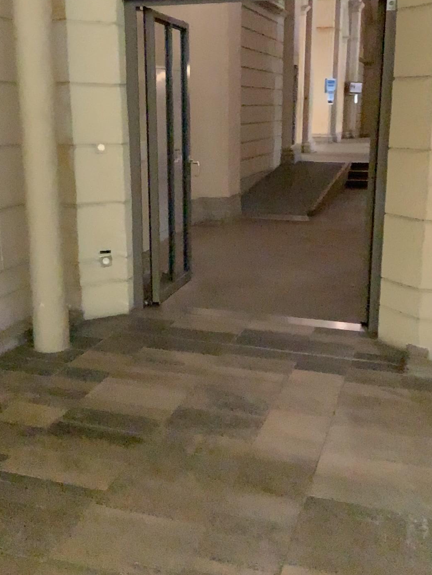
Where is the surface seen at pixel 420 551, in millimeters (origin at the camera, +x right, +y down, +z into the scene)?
(690, 891, 2273)

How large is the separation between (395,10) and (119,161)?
1.99 metres

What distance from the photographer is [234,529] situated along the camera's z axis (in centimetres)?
240

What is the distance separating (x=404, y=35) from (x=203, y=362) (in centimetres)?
222

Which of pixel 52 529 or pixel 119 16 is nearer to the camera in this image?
pixel 52 529

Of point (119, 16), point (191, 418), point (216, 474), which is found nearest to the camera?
point (216, 474)

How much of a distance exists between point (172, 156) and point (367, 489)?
303cm

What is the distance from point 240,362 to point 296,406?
636 mm

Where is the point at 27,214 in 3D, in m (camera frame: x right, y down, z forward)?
(-1.20, -0.46, 4.18)

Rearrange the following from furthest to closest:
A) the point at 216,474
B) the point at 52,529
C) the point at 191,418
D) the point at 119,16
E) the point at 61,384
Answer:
the point at 119,16, the point at 61,384, the point at 191,418, the point at 216,474, the point at 52,529

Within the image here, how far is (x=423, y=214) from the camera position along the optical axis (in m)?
3.75

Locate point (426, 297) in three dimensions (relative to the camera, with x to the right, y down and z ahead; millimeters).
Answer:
(1237, 61, 3869)

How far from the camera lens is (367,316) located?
4366mm

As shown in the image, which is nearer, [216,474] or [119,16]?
[216,474]

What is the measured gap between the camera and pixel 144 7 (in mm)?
4398

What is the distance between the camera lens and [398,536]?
2.35 metres

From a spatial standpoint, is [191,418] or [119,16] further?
[119,16]

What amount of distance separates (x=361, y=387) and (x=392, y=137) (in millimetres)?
1506

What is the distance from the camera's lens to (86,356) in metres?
4.00

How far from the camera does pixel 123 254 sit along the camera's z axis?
180 inches

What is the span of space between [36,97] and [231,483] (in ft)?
7.77

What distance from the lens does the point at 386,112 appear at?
3949 millimetres

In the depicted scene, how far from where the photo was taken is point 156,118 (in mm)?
4673
